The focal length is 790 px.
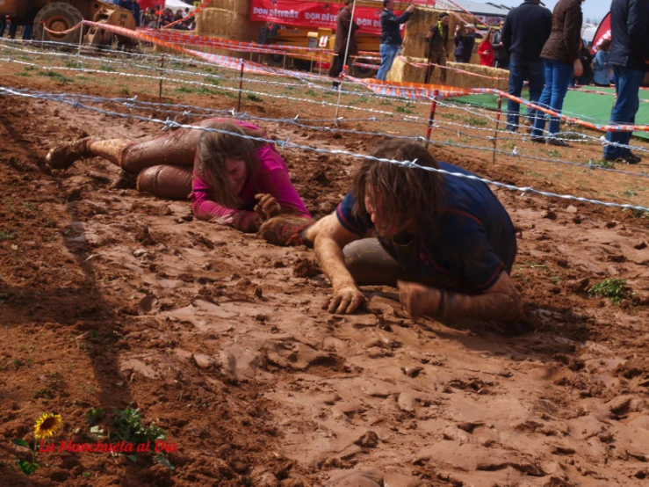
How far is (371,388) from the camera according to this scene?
140 inches

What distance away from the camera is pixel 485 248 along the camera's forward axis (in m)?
4.04

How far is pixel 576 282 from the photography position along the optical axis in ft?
18.1

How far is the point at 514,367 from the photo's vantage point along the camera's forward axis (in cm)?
401

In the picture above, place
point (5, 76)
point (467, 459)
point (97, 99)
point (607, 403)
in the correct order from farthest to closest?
1. point (5, 76)
2. point (97, 99)
3. point (607, 403)
4. point (467, 459)

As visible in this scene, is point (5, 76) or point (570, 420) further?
point (5, 76)

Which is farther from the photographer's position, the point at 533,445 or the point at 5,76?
the point at 5,76

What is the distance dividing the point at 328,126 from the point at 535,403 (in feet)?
27.3

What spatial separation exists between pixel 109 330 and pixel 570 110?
1384 cm

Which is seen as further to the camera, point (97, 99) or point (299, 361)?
point (97, 99)

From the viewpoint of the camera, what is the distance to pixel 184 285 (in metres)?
4.52

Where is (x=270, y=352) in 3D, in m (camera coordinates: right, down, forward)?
(-0.25, 0.52, 3.75)

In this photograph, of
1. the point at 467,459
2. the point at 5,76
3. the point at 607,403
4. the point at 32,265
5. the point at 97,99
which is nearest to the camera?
the point at 467,459

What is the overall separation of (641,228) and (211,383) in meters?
5.17

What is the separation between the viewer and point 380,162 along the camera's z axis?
393cm

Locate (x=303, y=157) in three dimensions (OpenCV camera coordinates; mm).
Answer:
(-230, -936, 8633)

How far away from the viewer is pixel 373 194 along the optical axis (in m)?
3.93

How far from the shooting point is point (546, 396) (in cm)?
372

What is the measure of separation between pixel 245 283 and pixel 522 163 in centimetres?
649

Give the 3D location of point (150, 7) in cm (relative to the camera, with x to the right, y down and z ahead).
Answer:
(-736, -998, 3344)

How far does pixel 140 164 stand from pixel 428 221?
138 inches

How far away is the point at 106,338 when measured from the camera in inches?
141

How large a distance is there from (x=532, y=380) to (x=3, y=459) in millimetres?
2448
